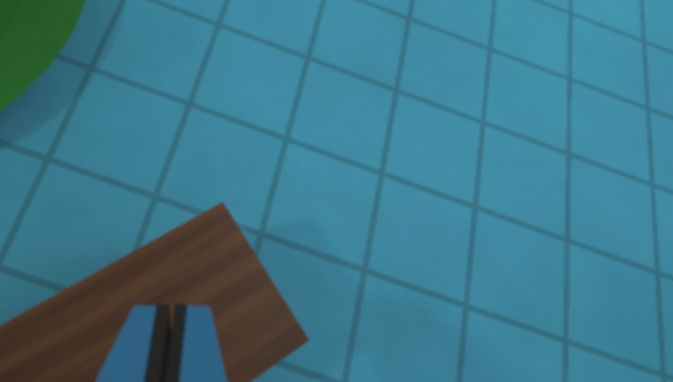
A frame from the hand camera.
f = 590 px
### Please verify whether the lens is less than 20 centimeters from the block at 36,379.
Yes

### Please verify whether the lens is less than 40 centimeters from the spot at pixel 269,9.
Yes

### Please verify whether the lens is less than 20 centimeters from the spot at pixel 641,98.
No

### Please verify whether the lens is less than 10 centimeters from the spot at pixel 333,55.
No

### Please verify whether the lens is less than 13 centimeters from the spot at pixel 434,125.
No

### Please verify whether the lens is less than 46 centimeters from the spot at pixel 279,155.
Yes

